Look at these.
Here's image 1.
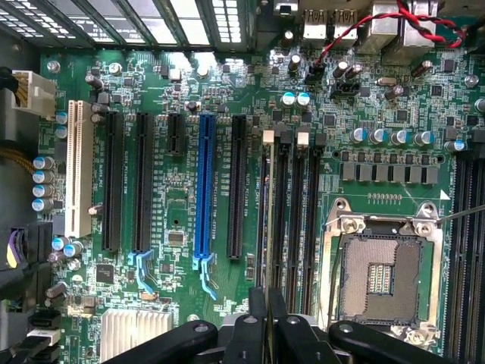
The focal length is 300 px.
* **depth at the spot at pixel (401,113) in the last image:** 19.0 centimetres
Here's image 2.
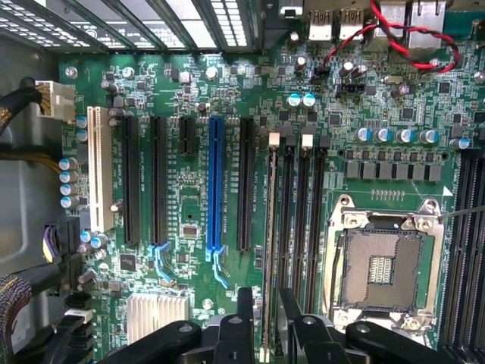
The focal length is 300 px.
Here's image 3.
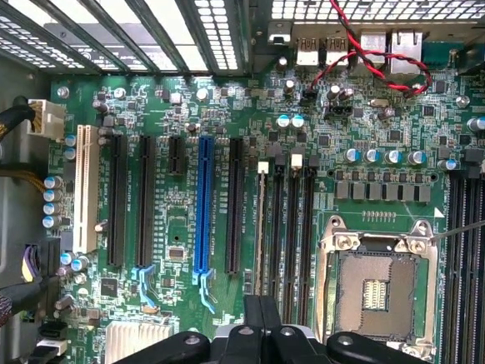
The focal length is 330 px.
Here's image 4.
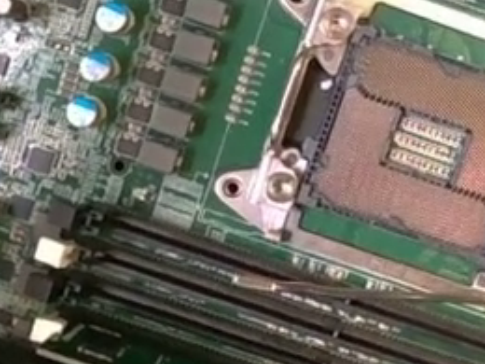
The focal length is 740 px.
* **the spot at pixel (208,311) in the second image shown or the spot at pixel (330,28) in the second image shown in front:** the spot at pixel (330,28) in the second image shown
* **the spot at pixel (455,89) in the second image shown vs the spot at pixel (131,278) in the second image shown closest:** the spot at pixel (455,89) in the second image shown
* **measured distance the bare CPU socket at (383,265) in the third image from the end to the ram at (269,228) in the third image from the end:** 8.3 centimetres
